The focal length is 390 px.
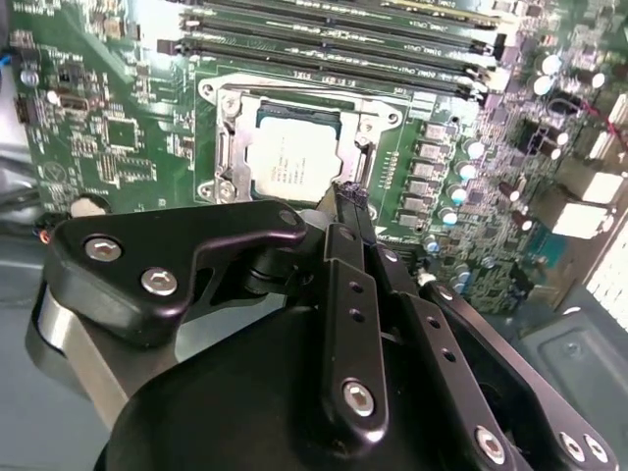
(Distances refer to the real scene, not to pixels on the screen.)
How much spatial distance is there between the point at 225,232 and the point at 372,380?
0.049 metres

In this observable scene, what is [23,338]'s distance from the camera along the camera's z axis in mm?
194

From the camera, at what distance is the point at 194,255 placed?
0.270 ft

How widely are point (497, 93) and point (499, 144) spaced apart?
37 mm

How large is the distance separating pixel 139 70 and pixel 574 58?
0.209 metres

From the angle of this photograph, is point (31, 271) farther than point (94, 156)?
Yes

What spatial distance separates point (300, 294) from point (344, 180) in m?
0.110

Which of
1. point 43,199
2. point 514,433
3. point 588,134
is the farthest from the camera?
point 43,199

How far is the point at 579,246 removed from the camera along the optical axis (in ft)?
0.694

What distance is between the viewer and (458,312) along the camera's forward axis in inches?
4.40

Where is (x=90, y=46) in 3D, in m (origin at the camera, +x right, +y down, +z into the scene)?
(-0.106, -0.089, 0.183)

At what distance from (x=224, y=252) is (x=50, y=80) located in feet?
0.547

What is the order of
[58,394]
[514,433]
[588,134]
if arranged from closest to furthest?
[514,433] < [58,394] < [588,134]

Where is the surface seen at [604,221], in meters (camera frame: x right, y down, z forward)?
(0.148, -0.006, 0.194)

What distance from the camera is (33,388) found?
173 mm

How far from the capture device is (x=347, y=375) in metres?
0.066

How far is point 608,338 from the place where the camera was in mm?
185

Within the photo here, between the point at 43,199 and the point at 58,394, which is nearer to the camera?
the point at 58,394

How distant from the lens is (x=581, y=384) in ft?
0.578

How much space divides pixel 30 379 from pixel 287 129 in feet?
0.549

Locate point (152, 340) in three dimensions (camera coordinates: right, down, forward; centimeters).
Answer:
(-2.9, 2.0, 7.0)

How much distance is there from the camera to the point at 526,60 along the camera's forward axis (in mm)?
183

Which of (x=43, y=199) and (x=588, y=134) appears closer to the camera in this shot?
(x=588, y=134)
